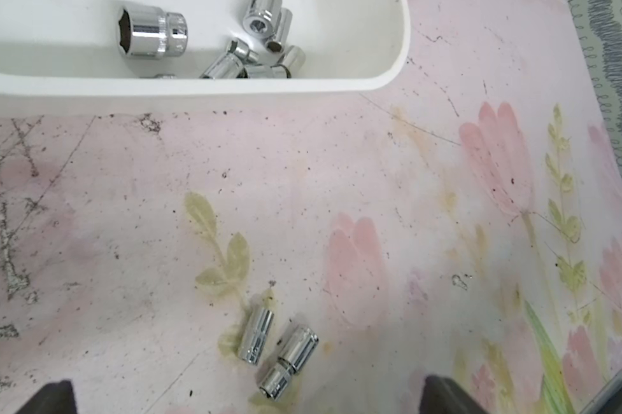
Operator: Which side of the stubby socket at 151,28, left or right in the camera view, faces away from the small socket at 262,15?
Robot: Left.
Operator: Would pulling the small socket at 262,15 toward the stubby socket at 151,28 mean dragging it to the right in the image?
Robot: No.
